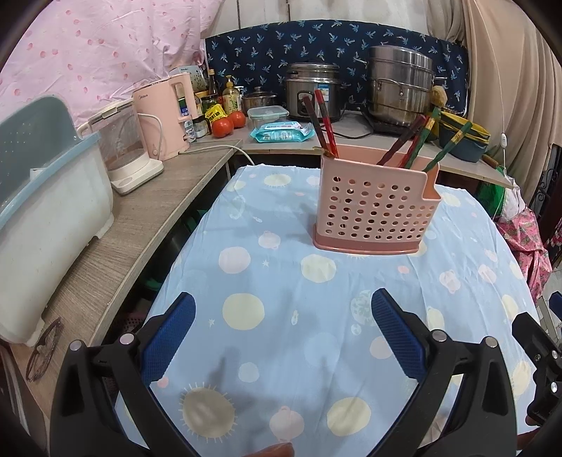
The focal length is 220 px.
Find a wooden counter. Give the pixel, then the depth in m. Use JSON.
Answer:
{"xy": [141, 225], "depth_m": 0.321}

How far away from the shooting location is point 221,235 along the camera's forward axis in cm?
34.6

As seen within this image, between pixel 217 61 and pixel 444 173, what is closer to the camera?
pixel 444 173

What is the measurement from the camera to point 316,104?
74.0 centimetres

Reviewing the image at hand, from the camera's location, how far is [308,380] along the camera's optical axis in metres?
0.18

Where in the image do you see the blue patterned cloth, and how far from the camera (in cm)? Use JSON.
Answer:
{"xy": [281, 281], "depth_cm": 27.9}

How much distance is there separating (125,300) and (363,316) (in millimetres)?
337

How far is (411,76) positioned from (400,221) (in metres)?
0.65

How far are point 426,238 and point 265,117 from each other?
25.15 inches

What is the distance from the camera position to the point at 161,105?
1.488 ft

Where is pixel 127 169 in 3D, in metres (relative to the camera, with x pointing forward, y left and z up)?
(0.420, 0.381, 0.145)

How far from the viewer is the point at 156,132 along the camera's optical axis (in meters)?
0.48

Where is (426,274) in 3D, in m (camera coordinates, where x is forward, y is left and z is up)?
(0.269, -0.220, -0.070)

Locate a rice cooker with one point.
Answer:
(313, 88)

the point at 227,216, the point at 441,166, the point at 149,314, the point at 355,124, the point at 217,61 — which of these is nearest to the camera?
the point at 149,314

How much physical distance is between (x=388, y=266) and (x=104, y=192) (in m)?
0.48

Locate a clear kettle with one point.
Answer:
[123, 148]

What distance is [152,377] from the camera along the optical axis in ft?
0.18

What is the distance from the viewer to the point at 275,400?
0.17 metres

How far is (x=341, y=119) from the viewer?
2.839ft

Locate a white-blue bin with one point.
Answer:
(46, 197)

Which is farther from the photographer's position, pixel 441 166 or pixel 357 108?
pixel 357 108

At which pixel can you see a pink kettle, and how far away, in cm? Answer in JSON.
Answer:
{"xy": [165, 120], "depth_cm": 48.6}
